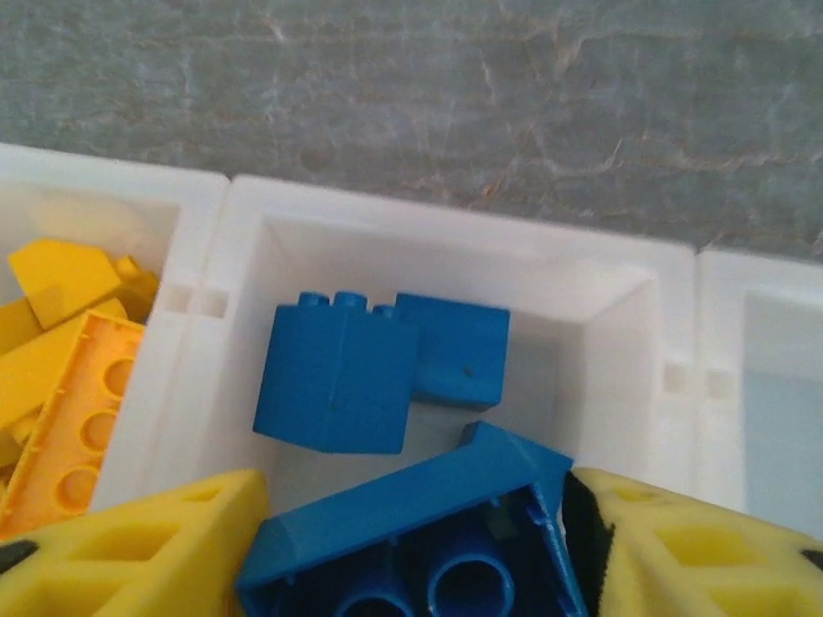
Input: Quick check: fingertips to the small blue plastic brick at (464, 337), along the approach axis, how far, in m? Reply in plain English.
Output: Only counting the approach direction, the small blue plastic brick at (464, 337) is forward of the fingertip plane by 0.075 m.
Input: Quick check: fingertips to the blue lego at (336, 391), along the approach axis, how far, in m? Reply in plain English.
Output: Only counting the approach direction, the blue lego at (336, 391) is forward of the fingertip plane by 0.041 m.
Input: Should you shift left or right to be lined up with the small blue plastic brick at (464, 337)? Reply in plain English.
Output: The side of the gripper that the small blue plastic brick at (464, 337) is on is the right.
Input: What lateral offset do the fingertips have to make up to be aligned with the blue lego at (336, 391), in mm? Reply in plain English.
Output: The off-center distance of the blue lego at (336, 391) from the gripper centerline is 20 mm to the left.
